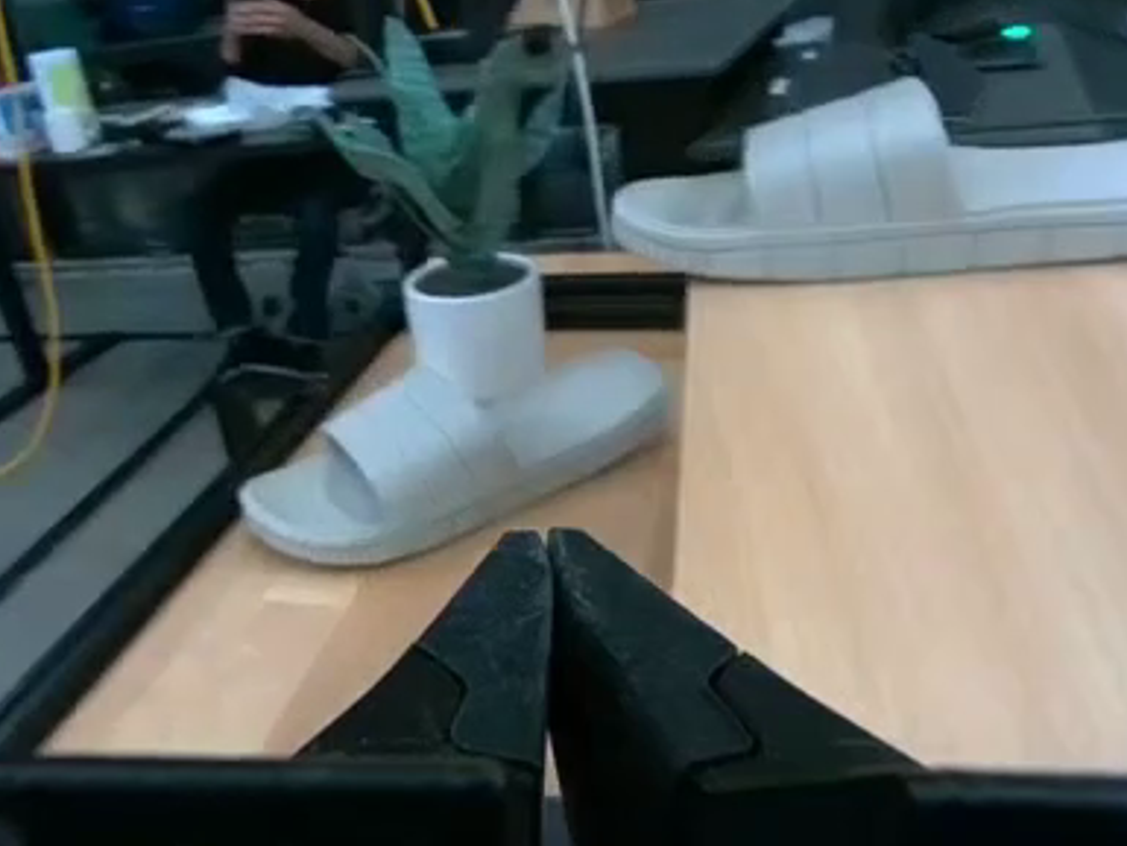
- width (the strap at (428, 455)): 73 millimetres
- the small potted plant at (461, 159) depth (from camera): 597 millimetres
- closer to viewer the light grey slide at (856, 197) vs the strap at (428, 455): the light grey slide
